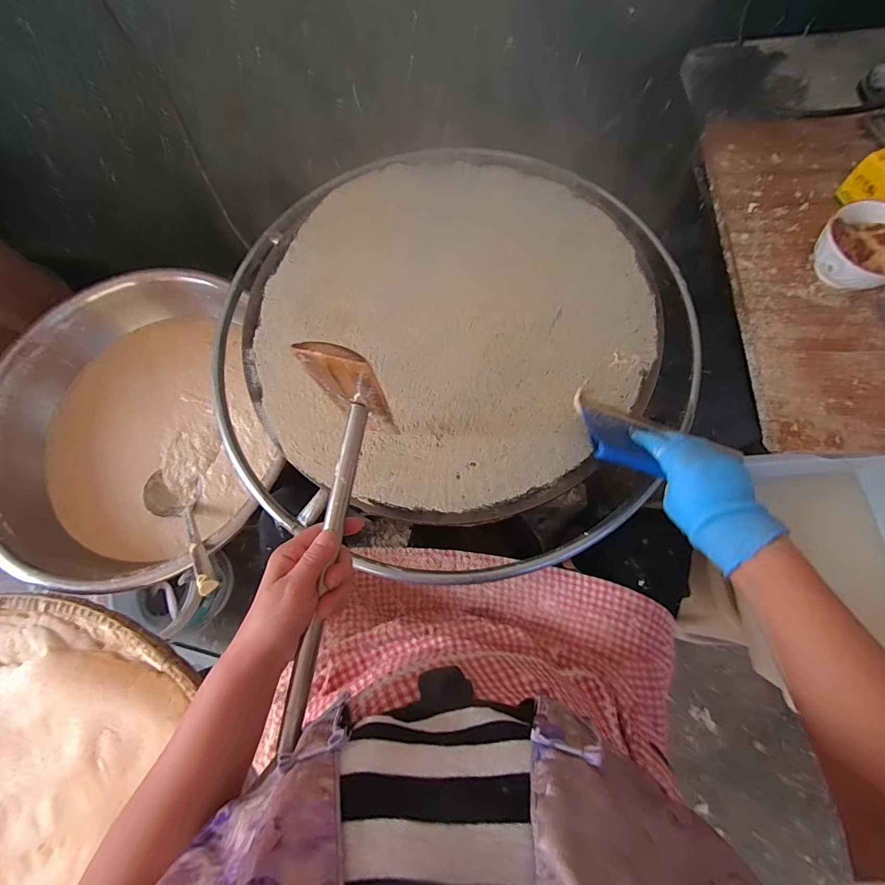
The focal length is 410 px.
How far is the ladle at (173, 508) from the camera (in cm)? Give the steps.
Edge pixels: (150, 476), (218, 587)
Real size ≈ 21.8 cm
Size in pixels = √((218 − 150)² + (587 − 476)²) = 130 px
Distance = focal length × real size / size in pixels = 410 × 21.8 / 130 = 68.8 cm
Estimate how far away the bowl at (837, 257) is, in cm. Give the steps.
Edge pixels: (856, 201), (856, 291)
Real size ≈ 12.2 cm
Size in pixels = 291 − 201 = 90 px
Distance = focal length × real size / size in pixels = 410 × 12.2 / 90 = 55.6 cm
